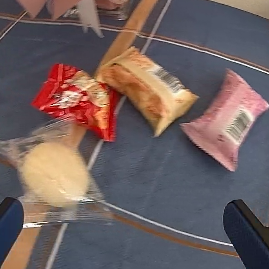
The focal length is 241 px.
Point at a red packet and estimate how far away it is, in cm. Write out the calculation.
Location: (78, 100)
Opposite edges: (43, 83), (115, 115)
Apparent span = sqrt((115 - 43)**2 + (115 - 83)**2) = 79 px
Physical span ~ 7.8 cm
Depth = focal length * physical span / apparent span = 241 * 7.8 / 79 = 23.8 cm
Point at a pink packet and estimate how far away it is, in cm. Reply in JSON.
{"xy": [227, 119], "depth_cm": 21.0}
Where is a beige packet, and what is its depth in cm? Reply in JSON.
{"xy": [149, 88], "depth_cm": 22.6}
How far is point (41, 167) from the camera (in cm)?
17.5
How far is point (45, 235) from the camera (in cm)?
19.3
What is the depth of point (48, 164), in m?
0.177
